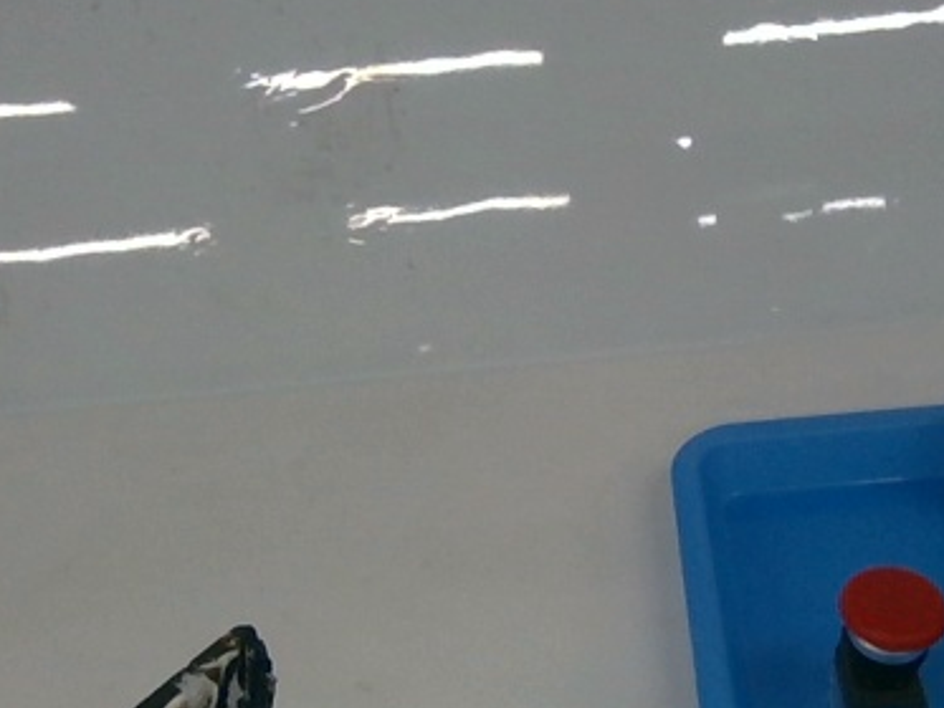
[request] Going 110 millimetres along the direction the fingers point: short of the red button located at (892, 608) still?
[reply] Yep.
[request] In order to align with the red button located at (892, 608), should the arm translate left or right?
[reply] Right.
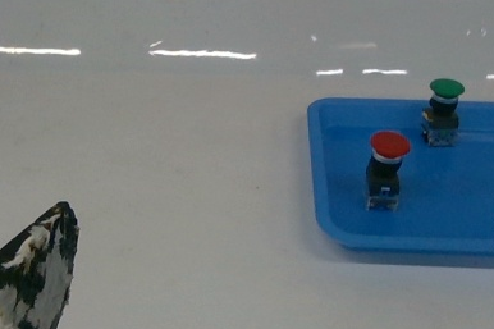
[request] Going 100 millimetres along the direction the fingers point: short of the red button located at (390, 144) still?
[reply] Yep.
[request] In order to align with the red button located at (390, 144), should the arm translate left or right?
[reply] Right.
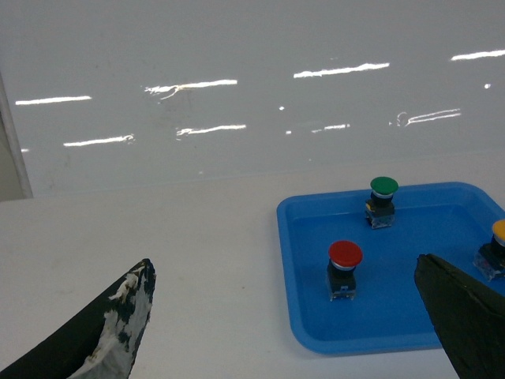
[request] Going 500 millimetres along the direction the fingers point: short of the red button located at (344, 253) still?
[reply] Nope.
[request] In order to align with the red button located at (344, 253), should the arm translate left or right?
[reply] Right.
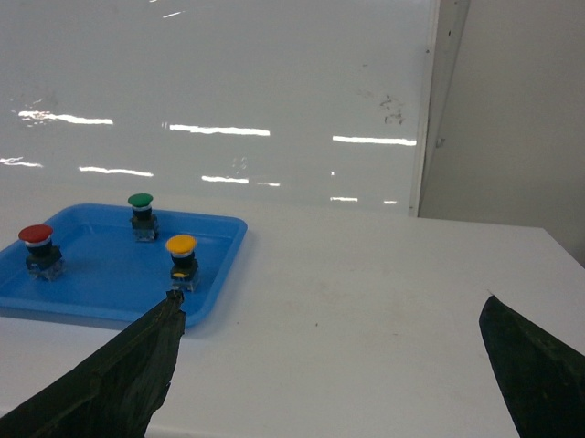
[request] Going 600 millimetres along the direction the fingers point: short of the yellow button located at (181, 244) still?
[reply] Nope.
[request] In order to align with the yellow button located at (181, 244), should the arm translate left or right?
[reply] Left.
